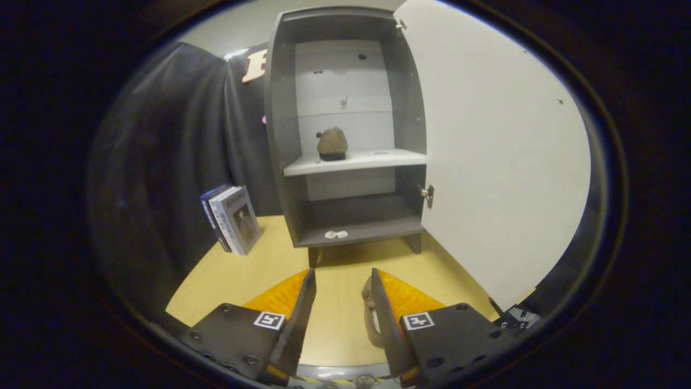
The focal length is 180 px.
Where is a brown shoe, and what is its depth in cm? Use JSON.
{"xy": [331, 145], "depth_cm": 37.9}
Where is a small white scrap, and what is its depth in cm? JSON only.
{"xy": [333, 234], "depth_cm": 43.1}
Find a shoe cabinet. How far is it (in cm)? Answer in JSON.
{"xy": [280, 124], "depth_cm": 35.4}
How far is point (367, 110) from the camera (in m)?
0.57
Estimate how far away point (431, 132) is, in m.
0.35
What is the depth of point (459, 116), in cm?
24.0
